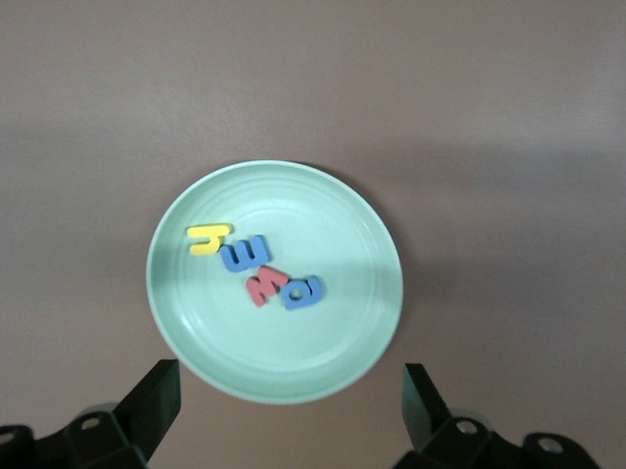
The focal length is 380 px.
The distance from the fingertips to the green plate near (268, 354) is 17.2 centimeters.
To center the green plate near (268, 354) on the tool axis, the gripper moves 3.1 centimeters to the left and 5.2 centimeters down.
